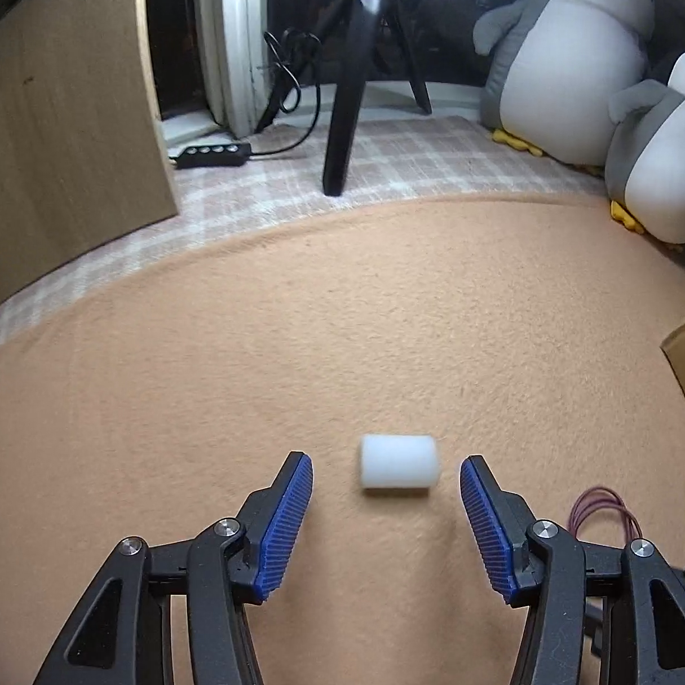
Would a leftward swipe starting at the power strip, as seen by the camera, head toward the white foam cylinder at pixel 397,465? No
Rotate the picture so its right edge becomes the top. Is the power strip now below or above the white foam cylinder at pixel 397,465? Below
If the picture were mirrored top-to-bottom, would the power strip then sit nearer the bottom edge than the white foam cylinder at pixel 397,465? Yes
Towing the white foam cylinder at pixel 397,465 and the power strip away from the lens together, is the white foam cylinder at pixel 397,465 the trailing one? Yes
